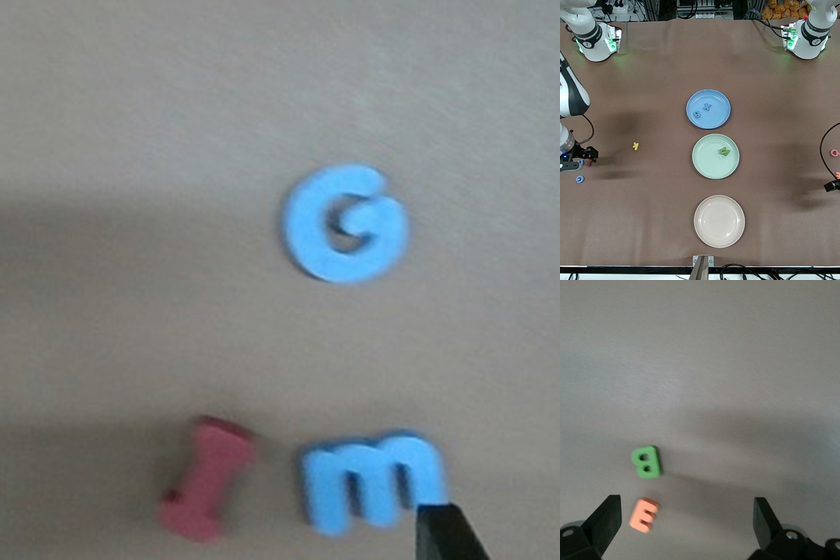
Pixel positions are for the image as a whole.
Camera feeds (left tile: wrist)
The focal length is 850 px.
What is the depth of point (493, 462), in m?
0.241
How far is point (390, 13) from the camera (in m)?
0.237
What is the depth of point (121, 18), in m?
0.234
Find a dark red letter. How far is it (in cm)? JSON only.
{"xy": [211, 478], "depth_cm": 23.1}
